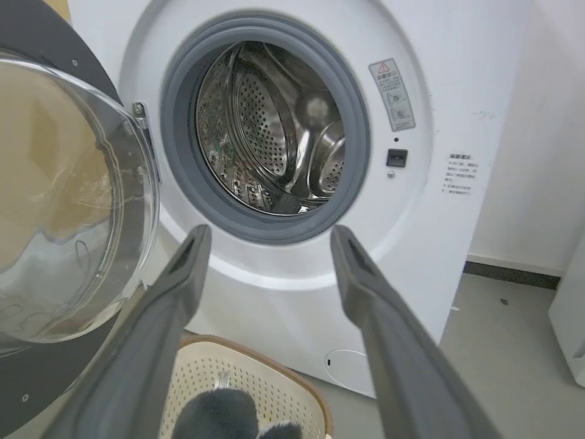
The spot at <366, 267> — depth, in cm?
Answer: 9.2 centimeters.
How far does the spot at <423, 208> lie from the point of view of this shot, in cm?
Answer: 37.8 centimeters.
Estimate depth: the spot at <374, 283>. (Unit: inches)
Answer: 3.4 inches.
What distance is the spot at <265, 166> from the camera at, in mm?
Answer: 868 millimeters.
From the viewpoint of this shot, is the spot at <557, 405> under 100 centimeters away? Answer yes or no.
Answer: Yes.
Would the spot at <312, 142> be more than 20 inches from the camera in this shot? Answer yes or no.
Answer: Yes.
